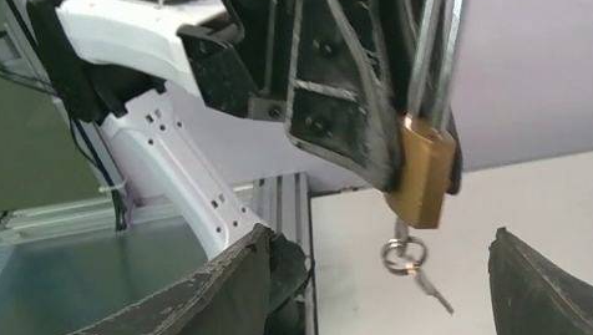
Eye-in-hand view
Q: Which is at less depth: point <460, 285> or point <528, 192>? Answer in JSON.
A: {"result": "point <460, 285>"}
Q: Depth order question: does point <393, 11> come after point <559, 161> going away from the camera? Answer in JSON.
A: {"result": false}
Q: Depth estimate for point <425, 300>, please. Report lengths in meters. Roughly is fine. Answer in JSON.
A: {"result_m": 0.66}
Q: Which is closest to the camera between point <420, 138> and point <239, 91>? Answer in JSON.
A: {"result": "point <420, 138>"}
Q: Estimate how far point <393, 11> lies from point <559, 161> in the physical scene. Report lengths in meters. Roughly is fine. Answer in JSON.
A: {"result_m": 0.74}
